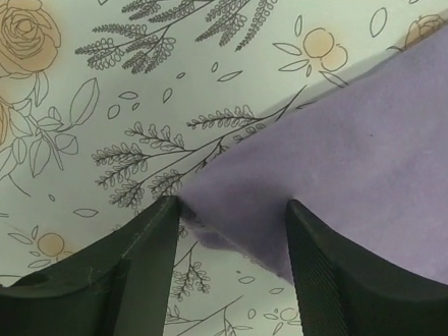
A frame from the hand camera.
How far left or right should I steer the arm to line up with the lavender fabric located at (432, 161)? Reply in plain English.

The lateral shift required before the jaws line up with the lavender fabric is 2.9 inches to the right.

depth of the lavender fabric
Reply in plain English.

Looking through the camera, the lavender fabric is about 5.7 inches away.

